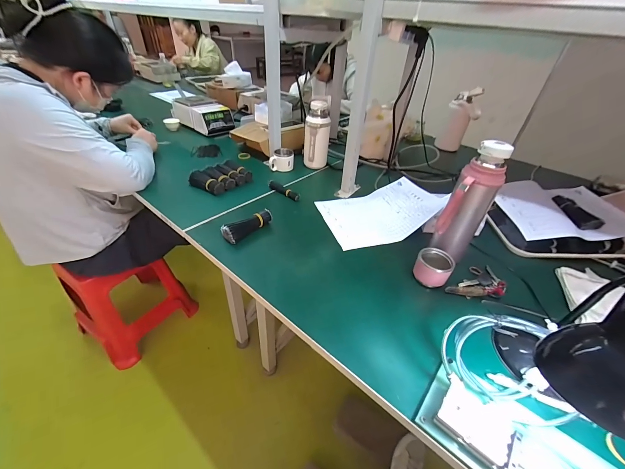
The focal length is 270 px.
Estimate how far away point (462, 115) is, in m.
1.07
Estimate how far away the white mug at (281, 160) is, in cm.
92.0
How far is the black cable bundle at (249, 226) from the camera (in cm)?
62.9
